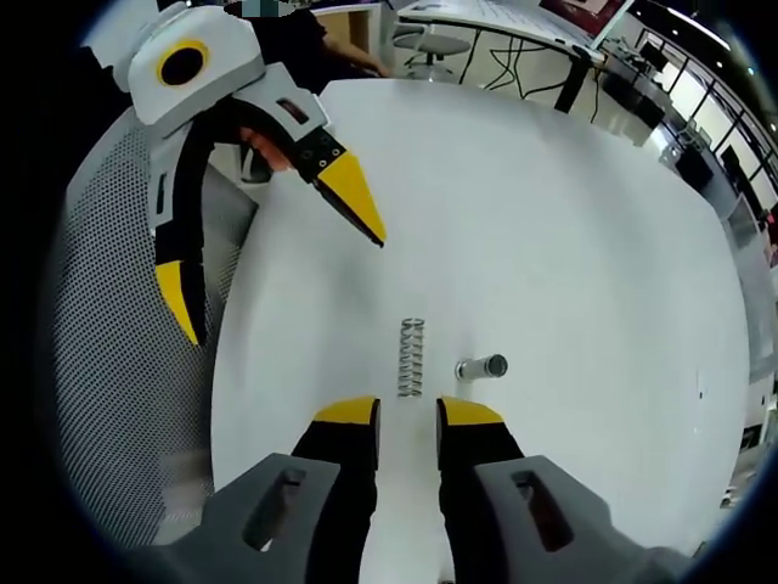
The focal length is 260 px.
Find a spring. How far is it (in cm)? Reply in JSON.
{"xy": [413, 355], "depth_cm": 17.0}
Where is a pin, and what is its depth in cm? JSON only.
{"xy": [484, 365], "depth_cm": 11.8}
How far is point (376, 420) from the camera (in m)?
0.09
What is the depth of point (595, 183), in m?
0.25
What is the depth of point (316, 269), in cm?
19.2
